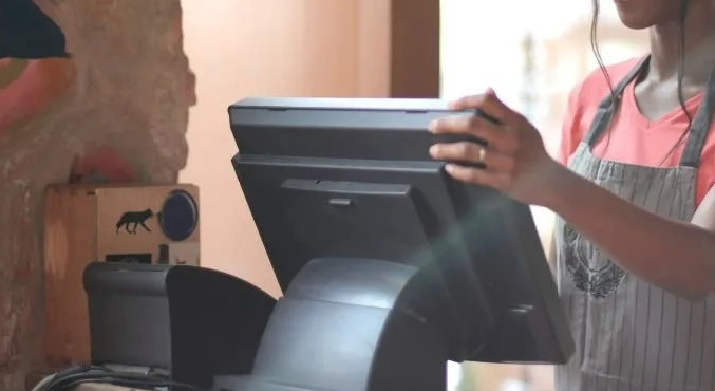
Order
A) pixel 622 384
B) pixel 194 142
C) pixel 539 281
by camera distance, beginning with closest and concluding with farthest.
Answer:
1. pixel 539 281
2. pixel 622 384
3. pixel 194 142

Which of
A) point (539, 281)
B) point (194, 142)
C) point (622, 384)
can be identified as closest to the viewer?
point (539, 281)

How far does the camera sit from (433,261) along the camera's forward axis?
1447 millimetres

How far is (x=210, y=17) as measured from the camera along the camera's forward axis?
2.37 m

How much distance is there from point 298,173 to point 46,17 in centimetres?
61

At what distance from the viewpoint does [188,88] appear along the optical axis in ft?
7.06

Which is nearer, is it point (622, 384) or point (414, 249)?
point (414, 249)

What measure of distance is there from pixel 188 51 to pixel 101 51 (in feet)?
1.03

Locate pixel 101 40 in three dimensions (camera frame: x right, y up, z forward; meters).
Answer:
(-0.34, 0.21, 2.04)

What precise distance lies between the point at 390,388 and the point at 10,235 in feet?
2.32

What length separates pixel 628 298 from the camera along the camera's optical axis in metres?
1.88

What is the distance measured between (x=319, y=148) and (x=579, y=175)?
256 mm

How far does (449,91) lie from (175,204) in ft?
7.57

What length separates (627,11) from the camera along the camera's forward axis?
186cm

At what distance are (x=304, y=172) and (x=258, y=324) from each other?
0.75ft

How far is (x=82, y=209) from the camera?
1.94 meters

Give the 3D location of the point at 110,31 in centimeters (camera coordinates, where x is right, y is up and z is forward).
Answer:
(-33, 22, 205)

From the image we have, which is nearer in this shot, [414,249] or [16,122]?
[414,249]

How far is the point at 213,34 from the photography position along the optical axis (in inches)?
93.5

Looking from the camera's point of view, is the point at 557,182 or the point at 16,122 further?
the point at 16,122

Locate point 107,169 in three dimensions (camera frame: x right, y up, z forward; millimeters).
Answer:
(-335, 35, 2049)

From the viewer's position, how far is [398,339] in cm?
143

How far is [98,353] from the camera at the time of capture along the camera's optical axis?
5.66 feet
